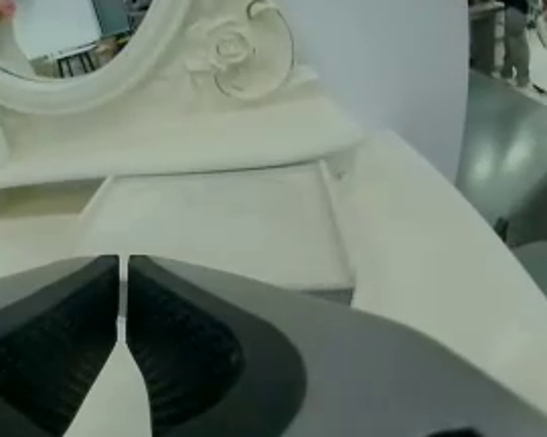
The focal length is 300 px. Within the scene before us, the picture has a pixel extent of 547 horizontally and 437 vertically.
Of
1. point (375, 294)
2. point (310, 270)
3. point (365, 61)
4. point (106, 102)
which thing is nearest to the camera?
point (310, 270)

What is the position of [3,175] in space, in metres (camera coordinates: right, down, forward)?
(-0.379, -0.037, 0.326)

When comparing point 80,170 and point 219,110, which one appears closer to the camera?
point 80,170

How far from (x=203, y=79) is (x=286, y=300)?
368mm

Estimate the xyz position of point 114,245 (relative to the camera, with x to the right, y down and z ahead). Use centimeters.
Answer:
(-13.6, 3.1, 25.6)

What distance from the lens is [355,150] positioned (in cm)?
36.1

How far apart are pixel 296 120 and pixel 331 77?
111 millimetres

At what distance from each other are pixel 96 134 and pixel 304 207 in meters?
0.330

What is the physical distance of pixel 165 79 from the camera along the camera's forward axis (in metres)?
0.374

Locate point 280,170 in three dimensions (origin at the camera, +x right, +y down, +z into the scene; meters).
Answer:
(0.008, -0.048, 0.332)

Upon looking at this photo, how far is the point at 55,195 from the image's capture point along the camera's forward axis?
0.431m

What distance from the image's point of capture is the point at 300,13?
0.372 meters

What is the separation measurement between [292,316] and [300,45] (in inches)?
15.95

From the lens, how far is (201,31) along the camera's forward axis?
0.339 m

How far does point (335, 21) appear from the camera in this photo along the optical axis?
39.2 centimetres

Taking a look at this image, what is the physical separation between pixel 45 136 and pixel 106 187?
20.6 cm

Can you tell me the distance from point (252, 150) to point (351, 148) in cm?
10.8

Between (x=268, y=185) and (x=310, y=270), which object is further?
(x=268, y=185)

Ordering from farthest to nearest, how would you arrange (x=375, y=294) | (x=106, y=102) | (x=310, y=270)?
(x=106, y=102) > (x=375, y=294) > (x=310, y=270)

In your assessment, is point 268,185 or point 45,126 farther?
point 45,126

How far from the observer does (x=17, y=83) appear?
0.320 meters

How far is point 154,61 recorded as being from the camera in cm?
34.5

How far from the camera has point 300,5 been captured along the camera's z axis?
0.365m
